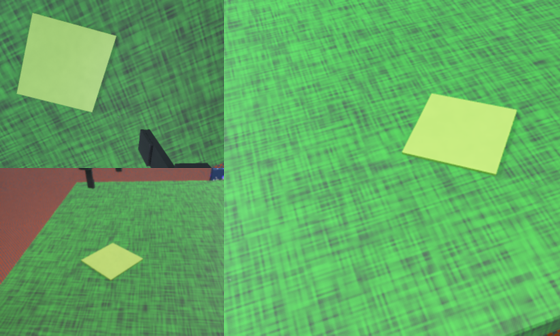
From the lens, the tile at (64, 62) is about 31.5 centimetres away.
The Euclidean distance from the point at (169, 32) to the tile at (64, 62) measures 13.8 centimetres.
The point at (79, 159) sits 36.1 centimetres from the camera.
The point at (122, 152) and the point at (79, 159) are 6.5 centimetres apart.
The camera sees the point at (122, 152) at a depth of 36.8 centimetres.
The point at (130, 135) lies at roughly 36.2 centimetres from the camera.
By my estimate, the point at (119, 147) is 36.5 centimetres from the camera.
